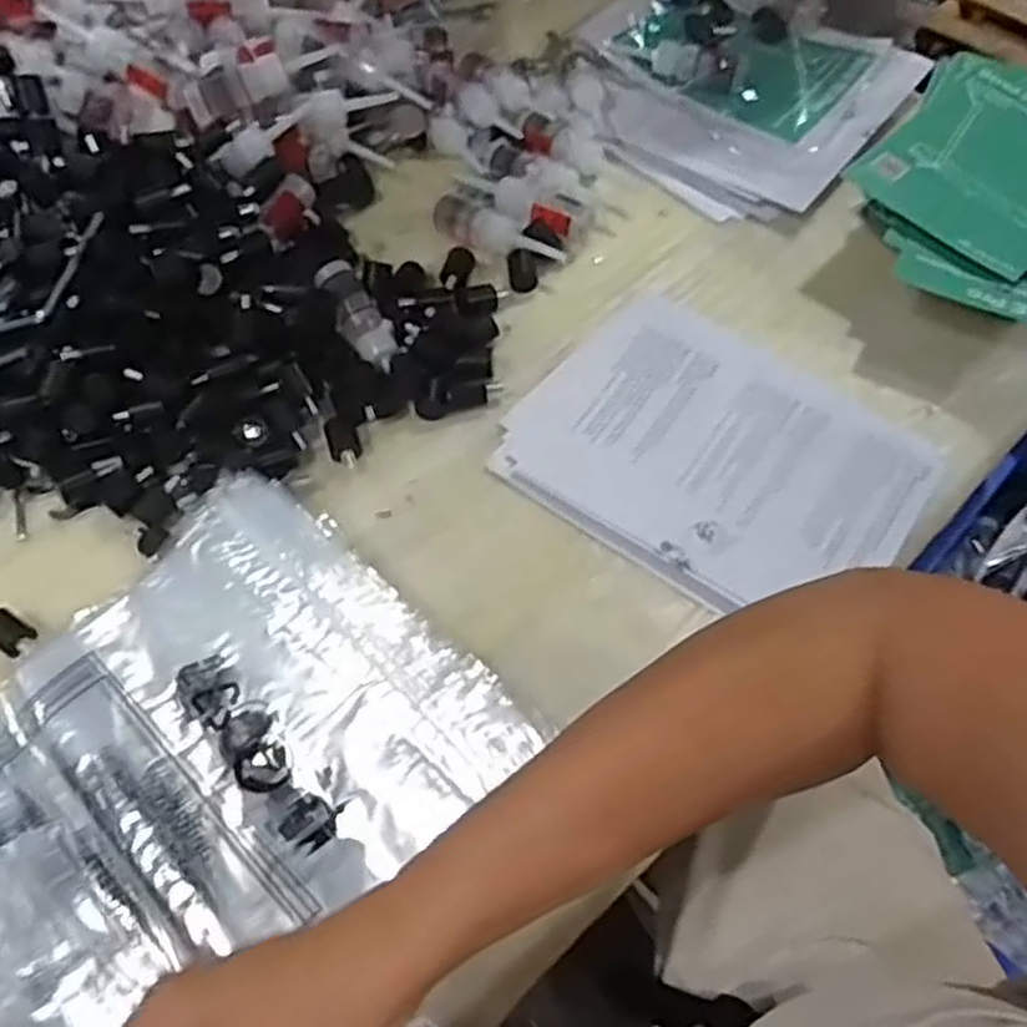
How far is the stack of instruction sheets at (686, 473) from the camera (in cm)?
54.0
